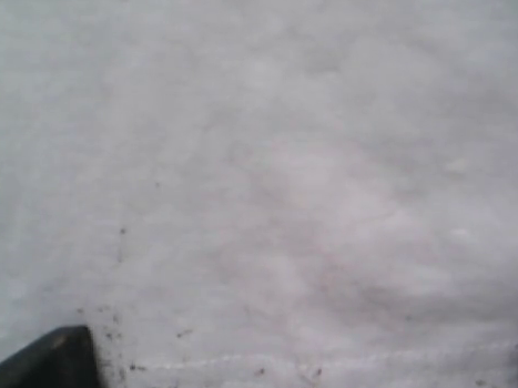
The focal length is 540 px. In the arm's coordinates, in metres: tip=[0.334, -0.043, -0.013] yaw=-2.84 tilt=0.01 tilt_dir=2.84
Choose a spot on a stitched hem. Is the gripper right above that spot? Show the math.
Stitched hem: at (308, 373)
Where the gripper would land: (312, 358)
Gap right in the image ≈ 0.000 m
Gap up in the image ≈ -0.004 m
Image right, in the arm's axes = (cos(yaw), sin(yaw)) = (cos(-2.84), sin(-2.84)) = (-0.955, -0.297)
Image up, in the arm's axes = (-sin(yaw), cos(yaw)) = (0.297, -0.955)
Move = gap right · image right + gap up · image up = 0.000 · (-0.955, -0.297) + (-0.004) · (0.297, -0.955) = (-0.001, 0.004) m
Target = tip + move = (0.334, -0.043) + (-0.001, 0.004) = (0.333, -0.039) m
Length of the move = √((-0.001)² + 0.004²) = 0.004 m
Lined up (within 0.02 m)? 0.004 < 0.02, so yes
